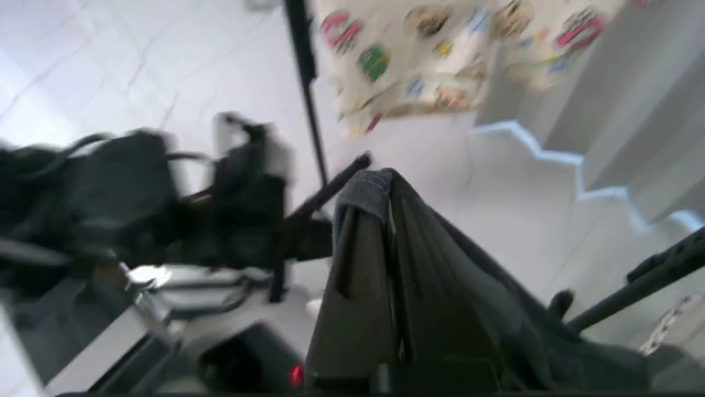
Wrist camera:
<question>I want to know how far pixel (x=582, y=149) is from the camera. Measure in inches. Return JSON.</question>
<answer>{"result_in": 42.5}</answer>
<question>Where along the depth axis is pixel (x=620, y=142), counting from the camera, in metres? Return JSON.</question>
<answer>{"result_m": 0.929}</answer>
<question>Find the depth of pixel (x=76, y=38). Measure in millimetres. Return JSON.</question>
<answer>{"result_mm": 1645}</answer>
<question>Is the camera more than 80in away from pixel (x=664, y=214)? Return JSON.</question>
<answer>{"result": false}</answer>
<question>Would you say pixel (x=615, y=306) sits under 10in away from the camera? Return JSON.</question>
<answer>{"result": false}</answer>
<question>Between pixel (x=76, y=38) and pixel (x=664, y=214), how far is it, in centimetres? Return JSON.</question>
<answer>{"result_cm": 237.3}</answer>
